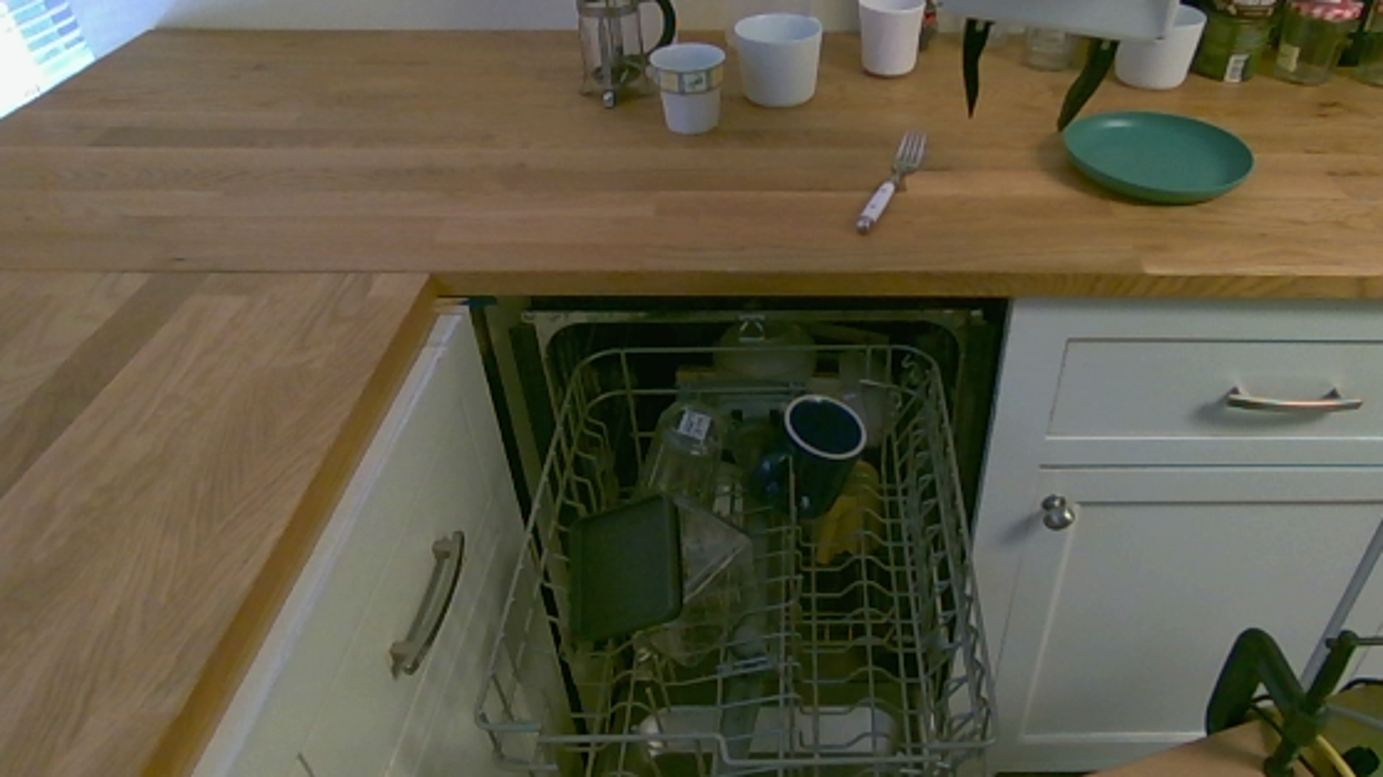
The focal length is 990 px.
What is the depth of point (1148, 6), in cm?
80.3
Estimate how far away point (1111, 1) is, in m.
0.81
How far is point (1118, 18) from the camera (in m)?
0.81
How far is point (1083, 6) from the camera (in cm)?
81.1
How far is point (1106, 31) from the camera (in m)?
0.82
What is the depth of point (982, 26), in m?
0.84
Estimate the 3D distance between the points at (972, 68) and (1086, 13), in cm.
10.5
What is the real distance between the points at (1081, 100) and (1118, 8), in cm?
9.1
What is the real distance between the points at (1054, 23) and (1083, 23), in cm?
2.4
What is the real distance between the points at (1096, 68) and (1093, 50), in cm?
1.7
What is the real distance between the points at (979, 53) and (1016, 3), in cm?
5.6
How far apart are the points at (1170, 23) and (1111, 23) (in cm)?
4.7
